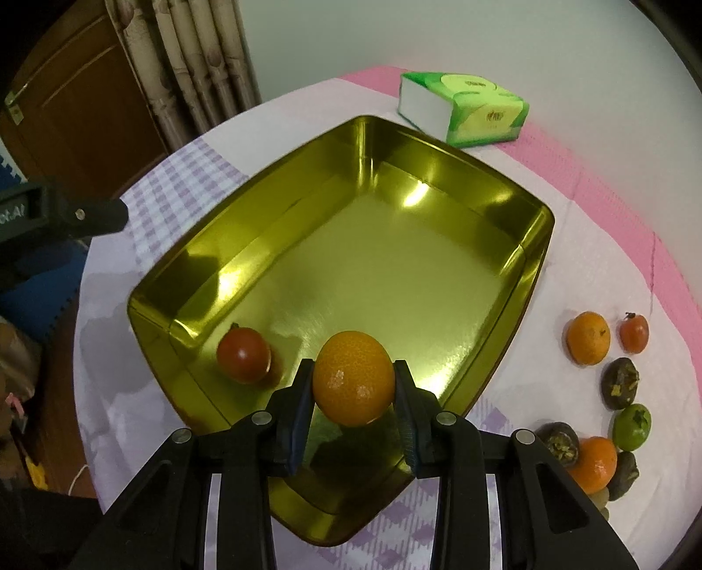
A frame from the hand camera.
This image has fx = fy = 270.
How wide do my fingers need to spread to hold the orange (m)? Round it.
~0.03 meters
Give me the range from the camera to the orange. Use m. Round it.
~0.09 meters
